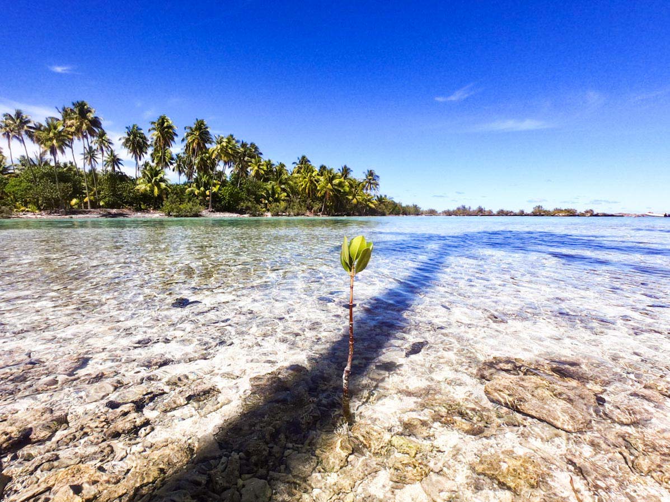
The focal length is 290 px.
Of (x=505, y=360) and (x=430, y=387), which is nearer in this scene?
(x=430, y=387)

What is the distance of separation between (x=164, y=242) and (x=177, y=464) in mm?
14272

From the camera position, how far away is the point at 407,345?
3.26m

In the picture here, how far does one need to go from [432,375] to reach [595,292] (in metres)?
5.16

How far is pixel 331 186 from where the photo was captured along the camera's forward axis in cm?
6444

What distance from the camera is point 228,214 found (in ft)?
192

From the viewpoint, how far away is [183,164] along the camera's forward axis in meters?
65.8

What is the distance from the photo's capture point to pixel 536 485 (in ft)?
5.01

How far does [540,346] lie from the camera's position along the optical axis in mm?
3225

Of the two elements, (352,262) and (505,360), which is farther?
(505,360)

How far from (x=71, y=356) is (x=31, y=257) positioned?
9.29 metres

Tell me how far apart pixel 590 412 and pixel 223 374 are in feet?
9.71

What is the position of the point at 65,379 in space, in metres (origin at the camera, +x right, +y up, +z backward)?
(-2.33, -1.11, -2.48)

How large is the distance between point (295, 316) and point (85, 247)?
465 inches

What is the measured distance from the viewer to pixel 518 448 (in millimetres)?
1785

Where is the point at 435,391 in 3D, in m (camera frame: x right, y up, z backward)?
(0.84, -1.17, -2.39)

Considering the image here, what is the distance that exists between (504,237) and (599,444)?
20829mm

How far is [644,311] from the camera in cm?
451

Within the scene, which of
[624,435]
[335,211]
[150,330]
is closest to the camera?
[624,435]

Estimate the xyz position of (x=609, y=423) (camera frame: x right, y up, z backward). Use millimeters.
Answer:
(1912, -1204, -2004)

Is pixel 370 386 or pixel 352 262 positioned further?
pixel 370 386

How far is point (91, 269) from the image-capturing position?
7191 mm

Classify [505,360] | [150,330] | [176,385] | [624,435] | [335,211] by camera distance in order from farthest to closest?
[335,211] → [150,330] → [505,360] → [176,385] → [624,435]
